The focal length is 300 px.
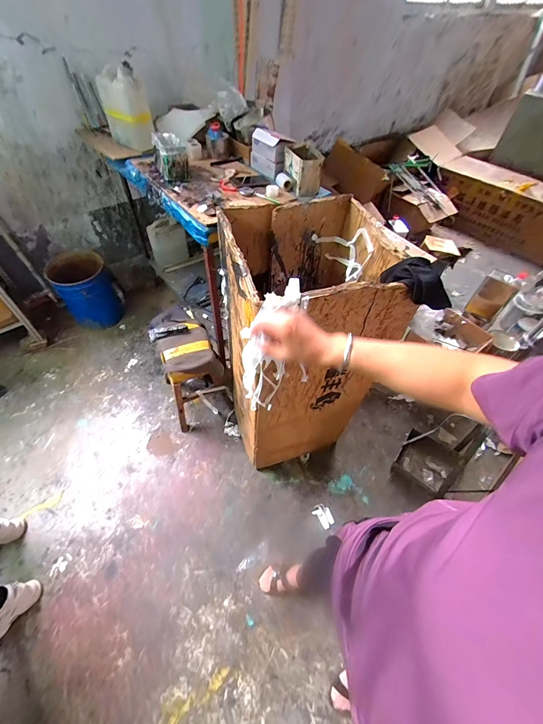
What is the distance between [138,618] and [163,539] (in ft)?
0.769

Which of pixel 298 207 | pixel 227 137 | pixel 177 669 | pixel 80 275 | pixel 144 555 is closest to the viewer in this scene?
pixel 298 207

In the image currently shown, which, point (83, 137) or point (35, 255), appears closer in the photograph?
point (83, 137)

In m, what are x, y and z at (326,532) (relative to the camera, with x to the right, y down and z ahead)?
(0.216, 0.672, 1.180)

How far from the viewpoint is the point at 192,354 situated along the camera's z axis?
115.3 cm

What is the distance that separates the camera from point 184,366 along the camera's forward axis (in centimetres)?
114.8

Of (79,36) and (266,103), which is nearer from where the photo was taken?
(79,36)

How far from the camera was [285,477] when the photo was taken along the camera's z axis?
128.2 centimetres

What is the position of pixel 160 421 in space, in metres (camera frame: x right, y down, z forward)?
(-0.531, 0.283, 1.429)

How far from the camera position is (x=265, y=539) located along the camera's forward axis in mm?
1148

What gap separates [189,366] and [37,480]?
0.855 m

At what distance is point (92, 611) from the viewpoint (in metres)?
1.005

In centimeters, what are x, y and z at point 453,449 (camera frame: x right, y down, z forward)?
(86.6, 41.6, 142.4)

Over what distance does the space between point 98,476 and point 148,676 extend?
69.9 centimetres

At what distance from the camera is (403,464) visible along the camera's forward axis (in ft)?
4.426

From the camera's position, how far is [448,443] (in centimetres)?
142.0

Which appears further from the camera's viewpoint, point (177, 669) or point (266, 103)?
point (266, 103)

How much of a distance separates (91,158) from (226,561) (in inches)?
76.59

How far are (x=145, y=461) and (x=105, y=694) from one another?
2.267 feet

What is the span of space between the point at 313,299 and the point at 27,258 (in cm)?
173.0

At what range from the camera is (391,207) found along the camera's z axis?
2.505m

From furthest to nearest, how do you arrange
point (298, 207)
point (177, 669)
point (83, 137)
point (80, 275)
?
point (80, 275), point (83, 137), point (177, 669), point (298, 207)

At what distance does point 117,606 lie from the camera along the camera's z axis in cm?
102.1
